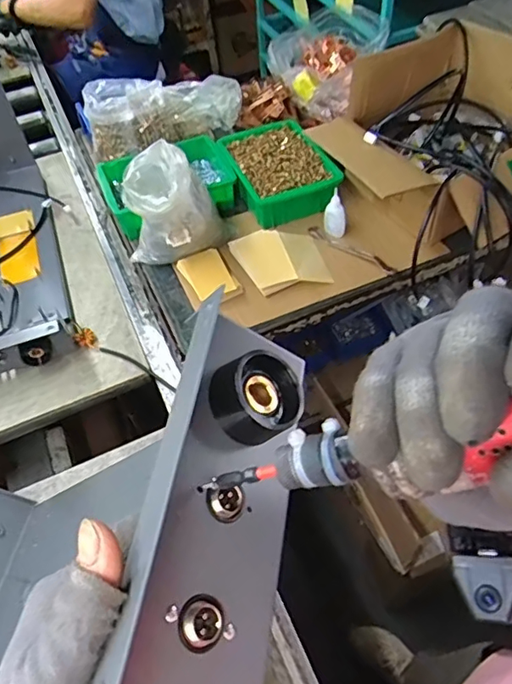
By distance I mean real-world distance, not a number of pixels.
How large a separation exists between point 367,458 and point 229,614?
0.12 meters

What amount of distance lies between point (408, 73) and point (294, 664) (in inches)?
38.74

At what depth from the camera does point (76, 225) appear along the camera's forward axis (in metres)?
1.09

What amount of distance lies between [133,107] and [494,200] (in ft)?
2.30

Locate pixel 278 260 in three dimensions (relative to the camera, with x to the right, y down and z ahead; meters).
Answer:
(0.040, -0.145, 0.919)

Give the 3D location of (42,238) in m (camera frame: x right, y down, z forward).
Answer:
(-0.418, -0.202, 1.028)

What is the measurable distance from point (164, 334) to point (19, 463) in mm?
408

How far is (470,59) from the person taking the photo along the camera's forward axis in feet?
3.17

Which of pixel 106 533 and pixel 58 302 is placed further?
pixel 58 302

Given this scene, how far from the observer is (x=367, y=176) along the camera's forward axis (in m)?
0.83

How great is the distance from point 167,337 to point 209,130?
57.5 centimetres

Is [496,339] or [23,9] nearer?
[496,339]

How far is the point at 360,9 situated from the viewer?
1360 millimetres

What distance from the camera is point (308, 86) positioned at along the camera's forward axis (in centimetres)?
117.8

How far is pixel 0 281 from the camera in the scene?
95.7 centimetres

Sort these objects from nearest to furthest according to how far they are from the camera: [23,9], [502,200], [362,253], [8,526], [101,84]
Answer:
[8,526] < [502,200] < [362,253] < [101,84] < [23,9]

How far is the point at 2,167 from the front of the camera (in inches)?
44.44

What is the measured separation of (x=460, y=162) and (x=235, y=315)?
45.9 centimetres

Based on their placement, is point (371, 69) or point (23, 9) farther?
point (23, 9)

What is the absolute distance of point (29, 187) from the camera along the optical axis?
45.62 inches

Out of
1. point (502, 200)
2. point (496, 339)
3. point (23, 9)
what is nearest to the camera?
point (496, 339)

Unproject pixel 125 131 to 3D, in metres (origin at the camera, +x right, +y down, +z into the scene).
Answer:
(-0.264, -0.425, 1.053)

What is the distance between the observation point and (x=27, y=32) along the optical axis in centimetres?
169.7
